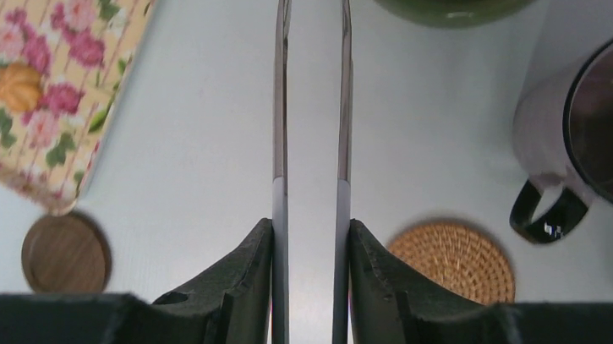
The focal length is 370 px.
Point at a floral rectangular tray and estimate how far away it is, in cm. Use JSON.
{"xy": [63, 27], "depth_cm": 30.4}
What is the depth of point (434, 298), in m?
0.072
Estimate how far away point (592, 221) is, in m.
0.241
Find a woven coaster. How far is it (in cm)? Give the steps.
Pixel: (451, 253)
Edges: (407, 230), (514, 288)
Apparent span = sqrt((514 - 407)^2 + (288 - 230)^2) = 122 px
Real span ≈ 8.1 cm
Depth = focal length * real span / apparent span = 370 * 8.1 / 122 = 24.6 cm
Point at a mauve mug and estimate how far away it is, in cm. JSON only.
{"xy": [593, 117], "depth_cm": 23.2}
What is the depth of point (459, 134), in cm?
25.4
